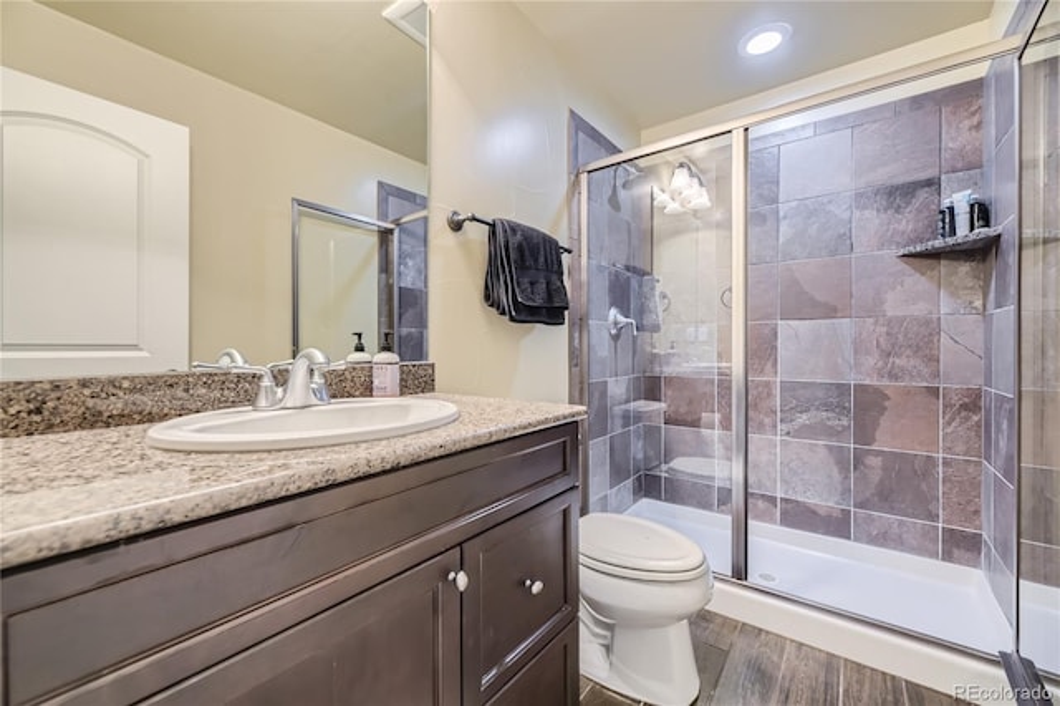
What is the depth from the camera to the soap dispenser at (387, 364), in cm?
124.3
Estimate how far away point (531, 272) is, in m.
1.538
